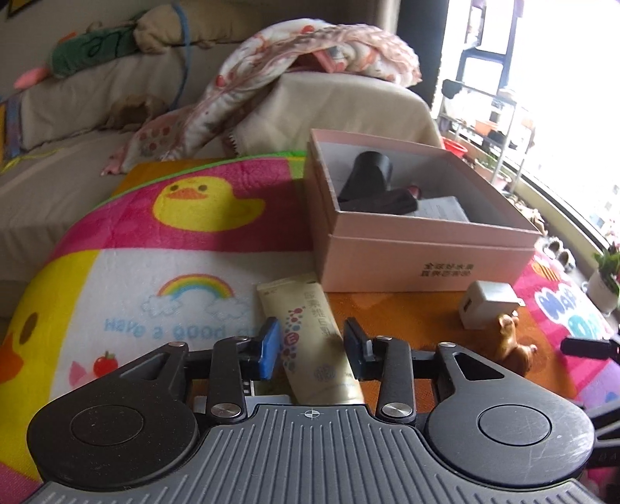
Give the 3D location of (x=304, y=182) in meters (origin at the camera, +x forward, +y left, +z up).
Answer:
(0.328, 0.007, 0.085)

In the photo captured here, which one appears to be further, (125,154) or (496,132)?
(496,132)

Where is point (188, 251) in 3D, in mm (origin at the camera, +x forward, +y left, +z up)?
(226, 101, 4)

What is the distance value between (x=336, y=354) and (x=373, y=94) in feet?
1.311

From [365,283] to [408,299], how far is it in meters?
0.040

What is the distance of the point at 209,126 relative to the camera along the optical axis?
0.421 m

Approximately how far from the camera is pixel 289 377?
0.141 metres

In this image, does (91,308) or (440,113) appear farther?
(440,113)

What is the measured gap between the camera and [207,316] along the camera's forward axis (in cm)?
18.0

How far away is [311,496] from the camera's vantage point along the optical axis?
0.037 m

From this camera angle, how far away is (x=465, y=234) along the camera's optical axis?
0.617ft

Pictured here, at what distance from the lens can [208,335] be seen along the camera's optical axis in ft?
0.553

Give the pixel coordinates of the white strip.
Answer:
[248,399]

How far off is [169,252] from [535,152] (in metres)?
2.511

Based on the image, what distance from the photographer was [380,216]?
17.5 cm

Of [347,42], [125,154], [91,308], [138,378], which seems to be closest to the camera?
[138,378]

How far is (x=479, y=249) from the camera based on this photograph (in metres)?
0.196

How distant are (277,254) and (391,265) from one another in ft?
0.312
